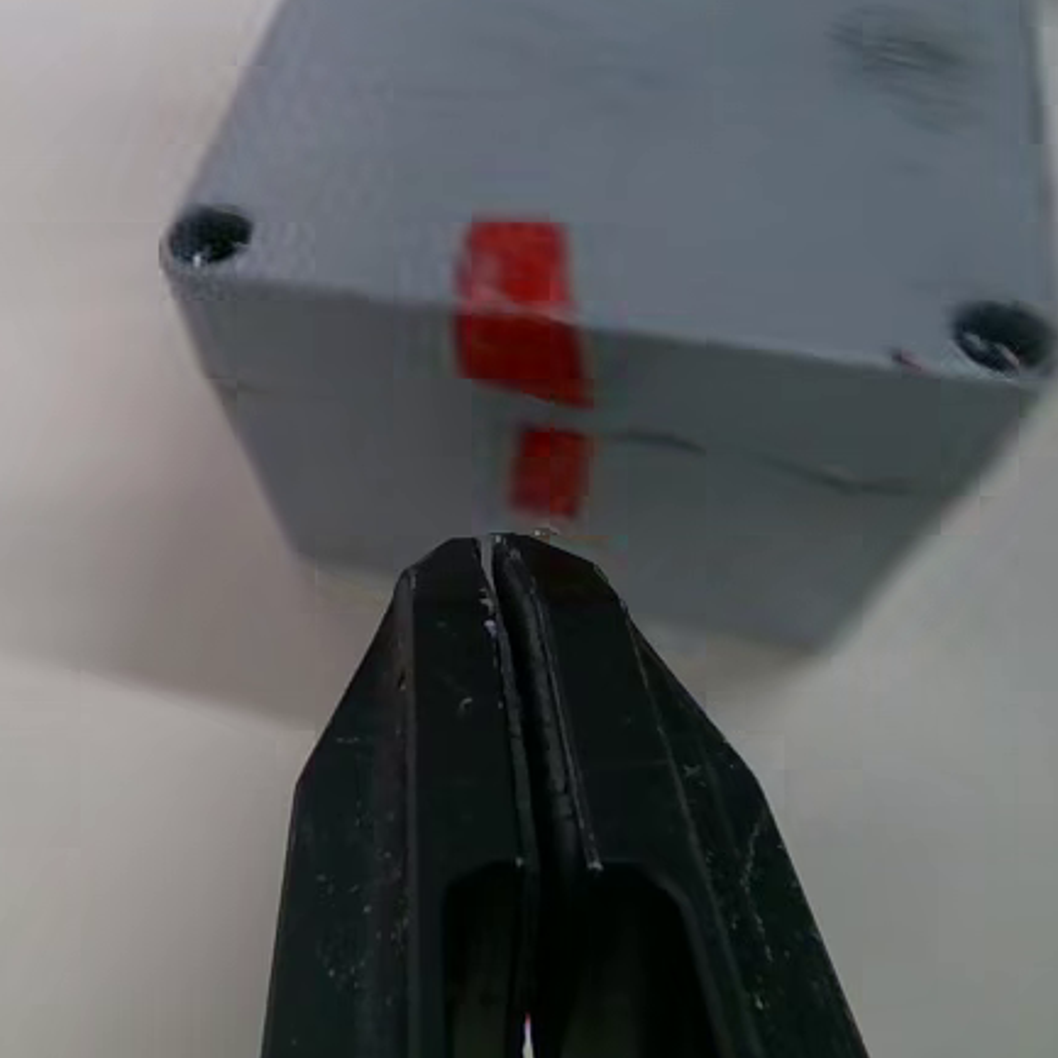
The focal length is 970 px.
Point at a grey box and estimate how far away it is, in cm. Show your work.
Location: (766, 116)
Opposite edges: (169, 276), (1054, 276)
Span in the image = 1054 - 169 = 885 px
True span ≈ 7.8 cm
Depth = focal length × true span / span in the image = 970 × 7.8 / 885 = 8.5 cm
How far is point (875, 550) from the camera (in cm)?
10.0
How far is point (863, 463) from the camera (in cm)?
8.7
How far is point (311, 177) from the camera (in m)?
0.092
